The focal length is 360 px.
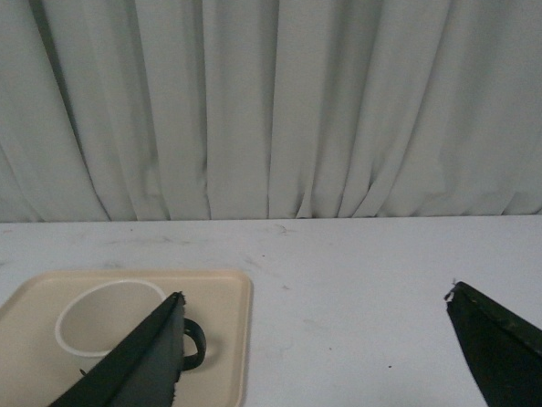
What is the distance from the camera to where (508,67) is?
48.7cm

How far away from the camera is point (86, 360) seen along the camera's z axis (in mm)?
288

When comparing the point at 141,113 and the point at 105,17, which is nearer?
the point at 105,17

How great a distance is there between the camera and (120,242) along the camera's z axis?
591 mm

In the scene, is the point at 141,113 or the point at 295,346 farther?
the point at 141,113

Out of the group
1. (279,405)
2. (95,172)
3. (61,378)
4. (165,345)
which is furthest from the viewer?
(95,172)

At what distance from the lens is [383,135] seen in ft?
1.764

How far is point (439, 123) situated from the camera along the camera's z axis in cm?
53.5

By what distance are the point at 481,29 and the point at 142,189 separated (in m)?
0.538

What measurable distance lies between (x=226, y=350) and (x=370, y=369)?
0.156 meters

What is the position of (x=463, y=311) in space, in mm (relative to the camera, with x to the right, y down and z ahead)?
(49, 28, 92)

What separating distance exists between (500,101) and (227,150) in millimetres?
398

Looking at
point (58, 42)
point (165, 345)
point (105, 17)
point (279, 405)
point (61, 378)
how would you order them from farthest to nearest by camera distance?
point (58, 42) → point (105, 17) → point (61, 378) → point (279, 405) → point (165, 345)

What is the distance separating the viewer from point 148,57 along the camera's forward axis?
468 millimetres

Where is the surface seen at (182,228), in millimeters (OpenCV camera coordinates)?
(-153, 43, 624)

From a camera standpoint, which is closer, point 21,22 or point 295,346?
point 295,346

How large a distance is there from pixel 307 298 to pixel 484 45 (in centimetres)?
40.8

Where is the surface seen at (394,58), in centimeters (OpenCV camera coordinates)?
(15.9, -18.7, 47.0)

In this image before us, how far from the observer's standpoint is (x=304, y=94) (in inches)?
19.40

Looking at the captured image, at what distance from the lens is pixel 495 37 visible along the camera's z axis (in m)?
0.472

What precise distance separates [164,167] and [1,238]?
31.4 centimetres

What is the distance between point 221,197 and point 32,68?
31.3 centimetres

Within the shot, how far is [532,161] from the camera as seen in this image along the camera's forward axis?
574 millimetres
